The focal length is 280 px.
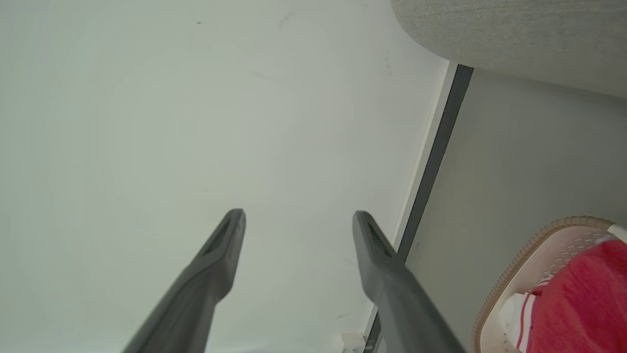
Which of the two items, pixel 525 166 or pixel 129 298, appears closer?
pixel 525 166

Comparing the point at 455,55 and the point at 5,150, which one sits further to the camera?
the point at 5,150

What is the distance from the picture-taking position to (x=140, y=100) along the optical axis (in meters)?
0.562

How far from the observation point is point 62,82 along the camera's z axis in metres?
0.518

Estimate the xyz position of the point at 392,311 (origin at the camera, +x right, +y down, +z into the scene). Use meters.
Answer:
(0.020, 0.035, 0.069)

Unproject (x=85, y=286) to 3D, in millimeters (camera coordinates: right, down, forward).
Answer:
(-665, 318, 728)

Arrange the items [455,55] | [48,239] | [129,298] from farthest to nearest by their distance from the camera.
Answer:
[129,298], [48,239], [455,55]

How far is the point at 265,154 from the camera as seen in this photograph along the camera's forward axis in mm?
661

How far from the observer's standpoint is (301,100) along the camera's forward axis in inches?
24.47

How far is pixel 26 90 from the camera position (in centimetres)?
50.9

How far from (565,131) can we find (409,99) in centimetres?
30.0

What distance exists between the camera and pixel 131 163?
61.2cm

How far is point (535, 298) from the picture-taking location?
34.8 centimetres

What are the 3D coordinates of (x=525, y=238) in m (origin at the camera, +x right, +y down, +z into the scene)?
(0.395, 0.115, 0.510)

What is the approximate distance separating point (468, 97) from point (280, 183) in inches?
19.42

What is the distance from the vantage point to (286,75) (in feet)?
1.947

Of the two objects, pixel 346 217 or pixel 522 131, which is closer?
pixel 522 131

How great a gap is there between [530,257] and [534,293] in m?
0.051

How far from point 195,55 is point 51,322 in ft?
3.060

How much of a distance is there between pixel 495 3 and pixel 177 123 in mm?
581

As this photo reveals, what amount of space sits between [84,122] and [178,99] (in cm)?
20.6

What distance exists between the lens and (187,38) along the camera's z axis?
53.3 centimetres

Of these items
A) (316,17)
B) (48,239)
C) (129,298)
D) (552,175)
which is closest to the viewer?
(552,175)
